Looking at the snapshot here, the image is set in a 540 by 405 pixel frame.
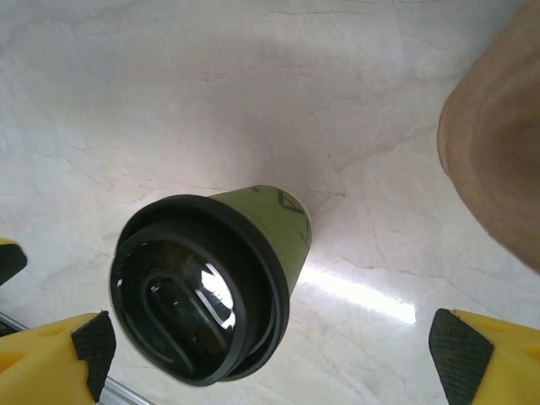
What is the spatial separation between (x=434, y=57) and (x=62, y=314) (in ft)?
1.415

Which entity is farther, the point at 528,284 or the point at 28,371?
the point at 528,284

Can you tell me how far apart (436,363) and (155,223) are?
113 millimetres

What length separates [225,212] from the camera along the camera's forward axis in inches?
5.38

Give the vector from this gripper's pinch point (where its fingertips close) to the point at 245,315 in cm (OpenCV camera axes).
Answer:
(-0.9, 0.6, 3.0)

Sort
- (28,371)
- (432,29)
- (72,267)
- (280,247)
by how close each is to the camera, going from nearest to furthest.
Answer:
(28,371), (280,247), (432,29), (72,267)

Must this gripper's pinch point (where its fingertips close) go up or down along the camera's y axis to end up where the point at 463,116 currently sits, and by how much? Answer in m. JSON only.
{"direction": "up", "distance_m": 0.063}

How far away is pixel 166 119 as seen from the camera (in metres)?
0.260

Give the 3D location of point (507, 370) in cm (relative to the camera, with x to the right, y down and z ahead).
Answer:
(4.7, 3.3, 6.4)

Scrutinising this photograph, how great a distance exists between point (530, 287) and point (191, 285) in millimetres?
198

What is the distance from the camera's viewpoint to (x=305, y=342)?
26.3cm

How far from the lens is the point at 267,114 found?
229mm

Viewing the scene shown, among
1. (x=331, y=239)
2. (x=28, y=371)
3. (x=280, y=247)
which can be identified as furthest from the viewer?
(x=331, y=239)

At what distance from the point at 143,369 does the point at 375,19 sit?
37.2 cm

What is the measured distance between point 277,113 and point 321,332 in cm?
16.8

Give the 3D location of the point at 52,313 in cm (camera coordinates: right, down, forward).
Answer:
(-24.7, 12.7, 38.0)

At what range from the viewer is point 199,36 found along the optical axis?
23.4cm

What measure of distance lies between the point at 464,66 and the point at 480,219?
11.5cm

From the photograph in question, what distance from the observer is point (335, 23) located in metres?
0.200

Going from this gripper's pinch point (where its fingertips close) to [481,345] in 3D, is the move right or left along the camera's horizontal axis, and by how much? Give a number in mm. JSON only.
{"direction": "right", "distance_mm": 45}

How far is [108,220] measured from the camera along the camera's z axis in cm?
31.1

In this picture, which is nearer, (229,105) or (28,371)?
(28,371)

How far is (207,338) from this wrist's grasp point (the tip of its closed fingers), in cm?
5.5

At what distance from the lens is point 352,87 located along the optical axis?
0.205 metres

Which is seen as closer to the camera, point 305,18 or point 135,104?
point 305,18

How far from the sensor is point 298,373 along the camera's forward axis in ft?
0.893

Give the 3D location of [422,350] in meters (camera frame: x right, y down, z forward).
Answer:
(0.109, 0.102, 0.229)
